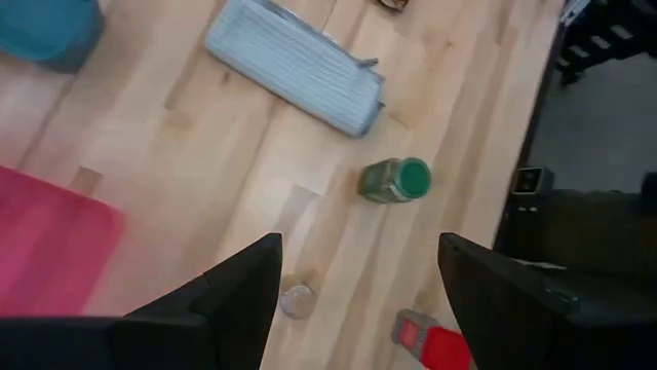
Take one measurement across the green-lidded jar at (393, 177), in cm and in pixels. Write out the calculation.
Actual span: about 4.9 cm
Edges: (393, 158), (395, 202)
Span in pixels = sqrt((395 - 393)^2 + (202 - 158)^2) = 44 px
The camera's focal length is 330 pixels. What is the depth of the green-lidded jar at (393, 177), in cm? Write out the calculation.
Depth = focal length * actual span / span in pixels = 330 * 4.9 / 44 = 36.8 cm
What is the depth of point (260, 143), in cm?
41.4
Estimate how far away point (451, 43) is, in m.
0.511
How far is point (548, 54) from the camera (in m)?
0.570
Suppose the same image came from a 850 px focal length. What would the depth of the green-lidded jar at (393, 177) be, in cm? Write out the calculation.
Depth = focal length * actual span / span in pixels = 850 * 4.9 / 44 = 94.7 cm
